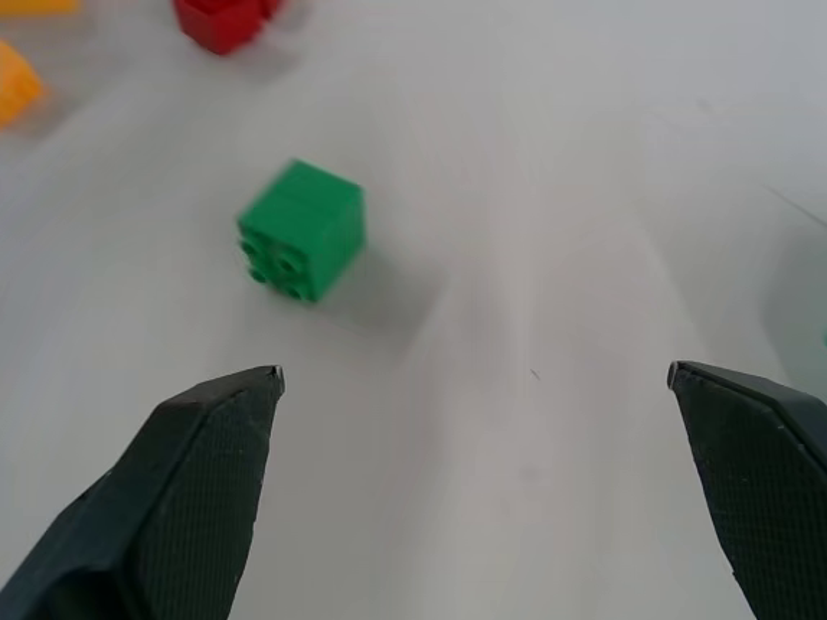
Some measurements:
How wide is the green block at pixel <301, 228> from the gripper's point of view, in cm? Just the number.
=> 4.1
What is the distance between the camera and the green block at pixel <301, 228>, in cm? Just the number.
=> 19.4
